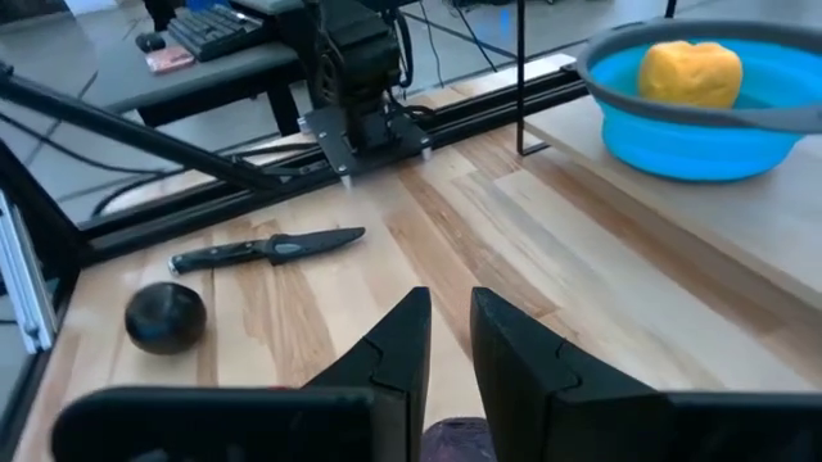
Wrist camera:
Pick the item nearer the photo's left edge: the near-black fruit at (163, 316) or the purple fruit at (457, 440)? -> the near-black fruit
To bring the purple fruit at (457, 440) toward the near-black fruit at (163, 316), should the gripper drag it leftward in the image? -> yes
If a wipe transition reveals the image starting from the left edge, is the gripper revealed before or after the yellow fruit at (690, 71)? -> before
Suppose the purple fruit at (457, 440) and the near-black fruit at (163, 316) were aligned directly in front of the lens, one behind the other. Which would hide the other, the near-black fruit at (163, 316) or the purple fruit at (457, 440)? -> the purple fruit
